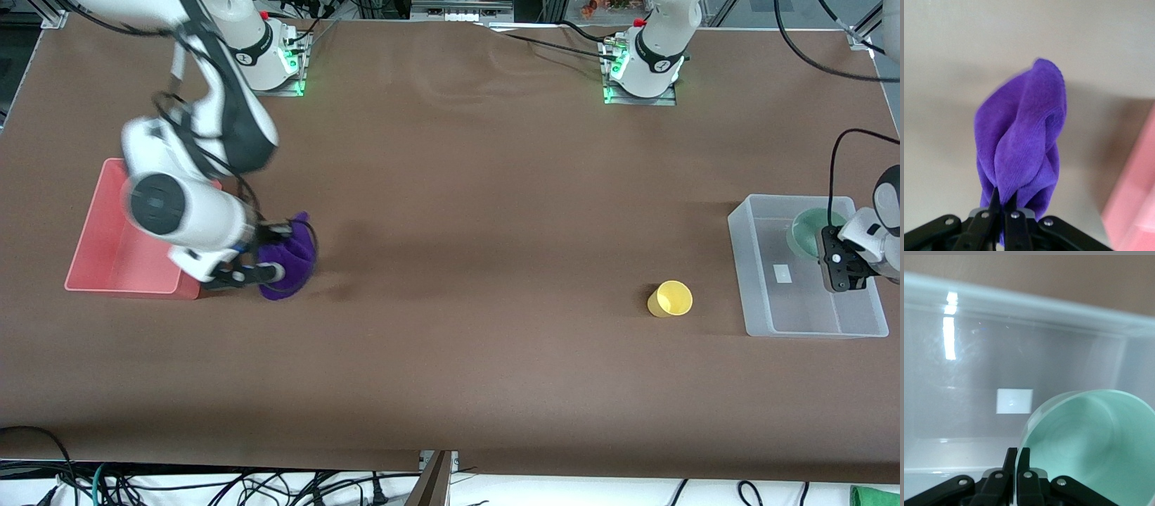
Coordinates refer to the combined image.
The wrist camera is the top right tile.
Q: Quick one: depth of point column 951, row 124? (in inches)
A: 14.9 inches
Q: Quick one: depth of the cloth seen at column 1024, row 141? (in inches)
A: 5.2 inches
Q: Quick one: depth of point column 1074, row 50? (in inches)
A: 13.5 inches
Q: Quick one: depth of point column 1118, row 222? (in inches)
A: 16.0 inches
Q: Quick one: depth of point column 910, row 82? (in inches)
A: 13.7 inches
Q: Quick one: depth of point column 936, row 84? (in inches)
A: 13.8 inches
